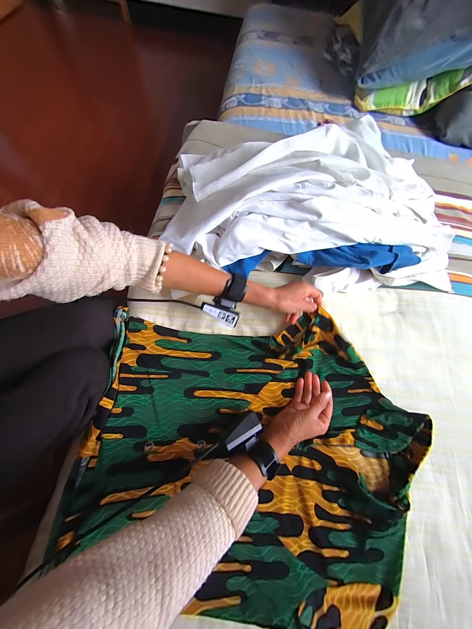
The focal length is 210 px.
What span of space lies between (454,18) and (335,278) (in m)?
0.778

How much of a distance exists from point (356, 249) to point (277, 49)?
910 millimetres

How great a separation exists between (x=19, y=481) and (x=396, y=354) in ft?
2.285

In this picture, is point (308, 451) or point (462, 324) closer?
point (308, 451)

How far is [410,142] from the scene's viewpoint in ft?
2.235

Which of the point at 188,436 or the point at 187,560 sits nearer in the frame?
the point at 187,560

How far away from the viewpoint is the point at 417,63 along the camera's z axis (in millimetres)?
592

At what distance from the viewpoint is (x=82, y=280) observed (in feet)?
0.781

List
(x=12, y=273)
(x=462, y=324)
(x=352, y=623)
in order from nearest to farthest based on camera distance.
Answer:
1. (x=12, y=273)
2. (x=352, y=623)
3. (x=462, y=324)

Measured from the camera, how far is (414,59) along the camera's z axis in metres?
0.586

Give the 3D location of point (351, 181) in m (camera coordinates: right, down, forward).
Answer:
(0.213, -0.244, 0.392)

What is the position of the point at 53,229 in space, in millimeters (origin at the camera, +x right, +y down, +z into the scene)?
(-169, -79, 197)

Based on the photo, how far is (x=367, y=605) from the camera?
0.966 feet

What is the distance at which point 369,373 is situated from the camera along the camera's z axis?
1.339ft

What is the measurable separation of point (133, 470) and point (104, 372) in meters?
0.164

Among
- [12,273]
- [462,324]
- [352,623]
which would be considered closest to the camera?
[12,273]

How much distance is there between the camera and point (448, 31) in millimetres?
550

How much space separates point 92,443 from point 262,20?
1400mm

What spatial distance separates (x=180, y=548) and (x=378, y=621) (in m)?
0.322

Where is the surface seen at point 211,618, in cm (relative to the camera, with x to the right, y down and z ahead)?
(-3.3, 40.8, 28.6)

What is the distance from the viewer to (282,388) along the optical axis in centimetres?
40.6

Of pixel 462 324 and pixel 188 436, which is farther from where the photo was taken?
pixel 462 324

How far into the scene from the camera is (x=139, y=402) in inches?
14.49
